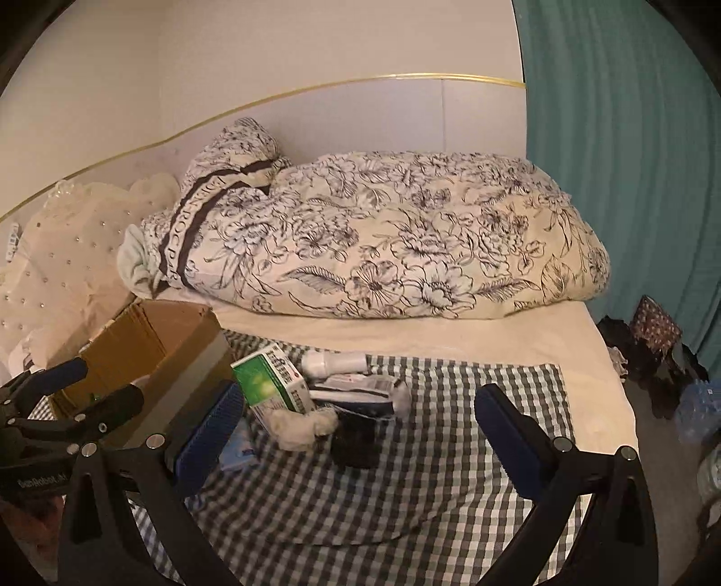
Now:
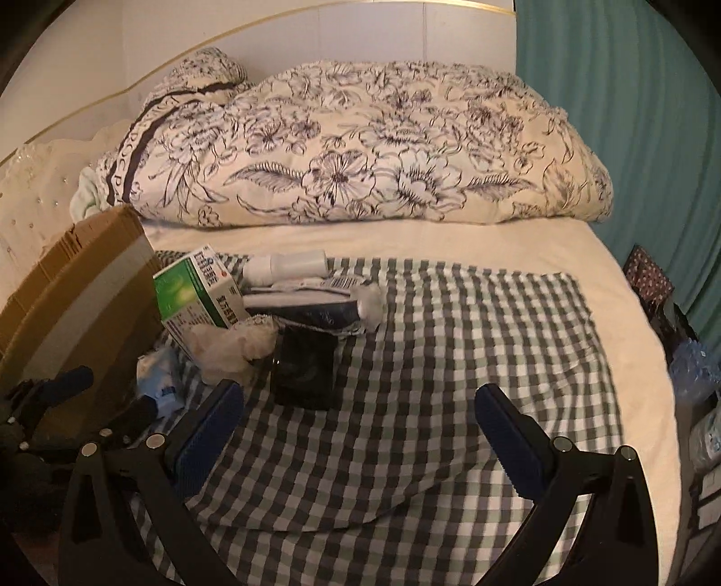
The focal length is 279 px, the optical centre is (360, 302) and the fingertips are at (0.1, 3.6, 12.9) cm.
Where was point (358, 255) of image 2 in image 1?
[389, 354]
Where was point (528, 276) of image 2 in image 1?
[518, 368]
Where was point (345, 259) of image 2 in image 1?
[380, 357]
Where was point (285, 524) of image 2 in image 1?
[340, 540]
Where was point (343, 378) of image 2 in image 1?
[380, 447]
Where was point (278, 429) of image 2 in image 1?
[334, 480]
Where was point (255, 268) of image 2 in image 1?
[312, 364]
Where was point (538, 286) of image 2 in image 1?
[526, 376]
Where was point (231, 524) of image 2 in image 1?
[301, 541]
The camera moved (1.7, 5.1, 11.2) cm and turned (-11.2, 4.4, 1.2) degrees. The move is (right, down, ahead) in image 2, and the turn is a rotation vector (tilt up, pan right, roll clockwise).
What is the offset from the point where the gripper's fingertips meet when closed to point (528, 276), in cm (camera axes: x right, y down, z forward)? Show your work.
Match in image 1: (518, 368)
Lens distortion: too large to triangulate
Estimated depth ≈ 28.1 cm
Right of the camera ≈ 19.6 cm
Down from the camera ≈ -3.0 cm
Offset = (right, down, depth) − fingertips = (19.6, -3.0, 28.1) − (0.1, 3.6, 12.9) = (19.5, -6.6, 15.2) cm
Would the fingertips close on that exact spot? no
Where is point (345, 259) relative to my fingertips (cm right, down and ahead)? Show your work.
Match in image 1: (380, 357)
Lens distortion: small
Corrected for the turn = (380, 357) rotated by (11.2, -4.4, -1.2) degrees = (359, 301)
Parallax in y = 301 − 259 = 42 px
Pixels from centre = 301 − 302 = -1 px
Depth = (focal length × move down − pixels from centre × move ahead) / parallax = (279 × 5.1 − (-1) × 11.2) / 42 = (1422.9 − (-11.2)) / 42 = 1434.1 / 42 = 34.1 cm
Right of the camera = (x − centre x) × depth / focal length = (345 − 360) × 34.1 / 279 = -1.8 cm
Down from the camera = (y − centre y) × depth / focal length = (259 − 302) × 34.1 / 279 = -5.3 cm
Offset = (right, down, depth) − fingertips = (-1.8, -5.3, 34.1) − (0.1, 3.6, 12.9) = (-1.9, -8.9, 21.2) cm
Would the fingertips close on that exact spot? no
